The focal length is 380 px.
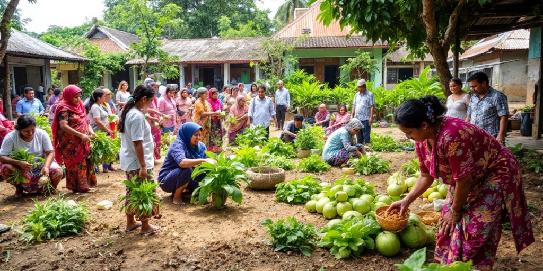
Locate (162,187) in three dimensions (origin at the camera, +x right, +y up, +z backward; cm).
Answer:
(-149, -71, -527)

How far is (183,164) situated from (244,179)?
81 centimetres

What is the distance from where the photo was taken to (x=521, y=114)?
999cm

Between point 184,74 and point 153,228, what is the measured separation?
20.6 metres

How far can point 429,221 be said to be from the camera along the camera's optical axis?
400cm

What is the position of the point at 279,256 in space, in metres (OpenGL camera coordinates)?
(0.07, -1.12, -3.54)

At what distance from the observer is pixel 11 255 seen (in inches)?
149

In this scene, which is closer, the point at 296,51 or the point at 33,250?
the point at 33,250

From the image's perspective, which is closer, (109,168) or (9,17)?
(9,17)

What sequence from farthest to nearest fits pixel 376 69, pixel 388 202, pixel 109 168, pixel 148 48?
1. pixel 376 69
2. pixel 148 48
3. pixel 109 168
4. pixel 388 202

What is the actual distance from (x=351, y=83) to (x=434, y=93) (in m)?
4.15

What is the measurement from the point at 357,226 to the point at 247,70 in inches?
830

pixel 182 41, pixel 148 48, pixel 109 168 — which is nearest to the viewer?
pixel 109 168

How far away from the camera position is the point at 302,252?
11.6 ft

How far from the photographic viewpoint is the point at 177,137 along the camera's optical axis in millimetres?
5293

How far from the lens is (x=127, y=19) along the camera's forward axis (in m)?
14.5

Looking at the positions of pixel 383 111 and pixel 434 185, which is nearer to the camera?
pixel 434 185

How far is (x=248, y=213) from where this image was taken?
492 centimetres

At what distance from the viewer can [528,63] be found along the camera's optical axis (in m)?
13.7

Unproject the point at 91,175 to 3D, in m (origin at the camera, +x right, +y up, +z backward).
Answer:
(-2.94, -0.66, -6.28)

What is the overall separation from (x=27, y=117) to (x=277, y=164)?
4.08 metres

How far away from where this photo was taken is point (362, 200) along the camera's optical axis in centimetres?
429

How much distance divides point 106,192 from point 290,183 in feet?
9.71
